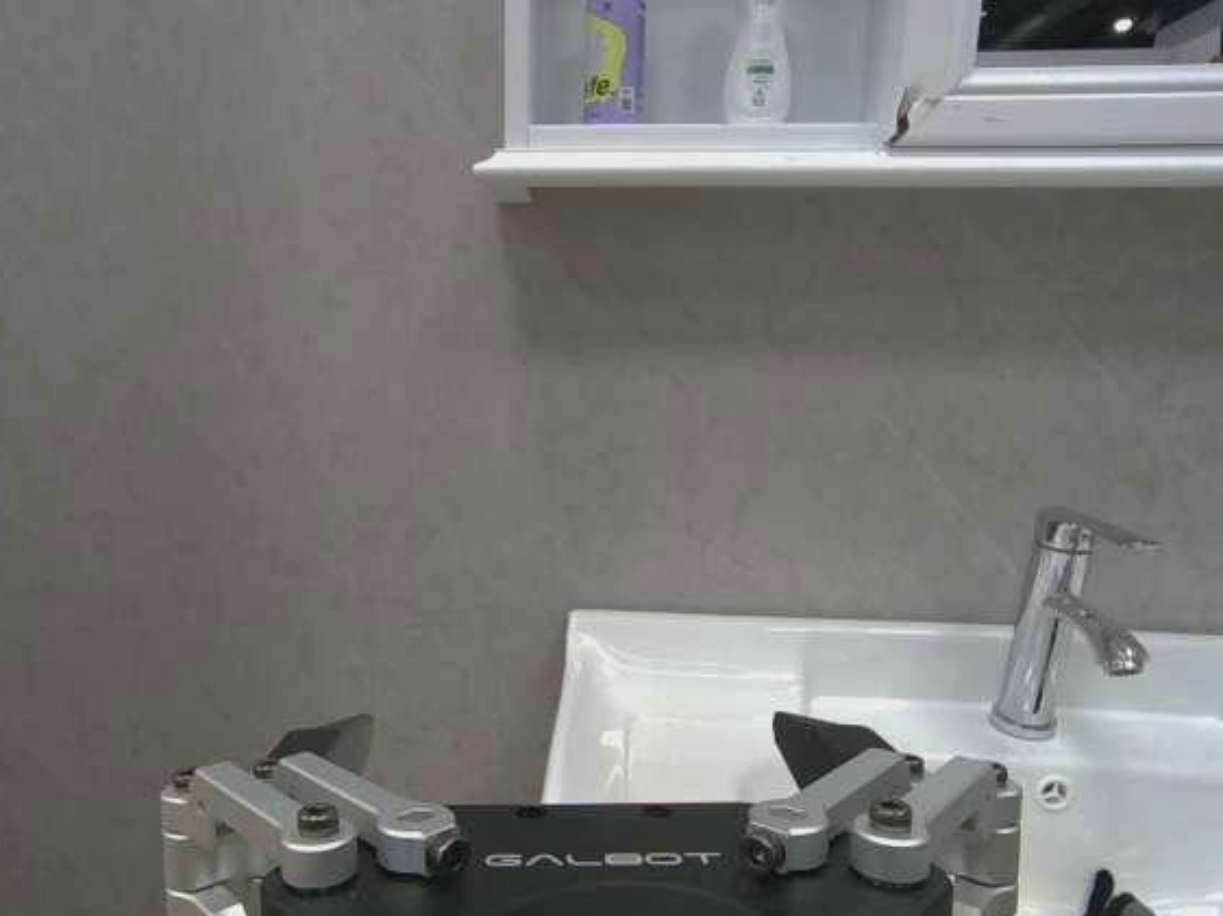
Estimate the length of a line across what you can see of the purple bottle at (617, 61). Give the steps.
Real span ≈ 4.2 cm
Opposite edges: (587, 61), (644, 62)
Span in the image = √((644 − 587)² + (62 − 61)²) = 57 px
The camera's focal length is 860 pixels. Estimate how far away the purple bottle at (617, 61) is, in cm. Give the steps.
Distance from the camera = focal length × real span / span in the image = 860 × 4.2 / 57 = 63.4 cm
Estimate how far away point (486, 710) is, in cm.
85.8
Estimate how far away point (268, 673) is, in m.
0.872
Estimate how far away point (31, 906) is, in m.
0.974
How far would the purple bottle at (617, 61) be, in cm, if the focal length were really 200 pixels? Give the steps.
Distance from the camera = focal length × real span / span in the image = 200 × 4.2 / 57 = 14.7 cm
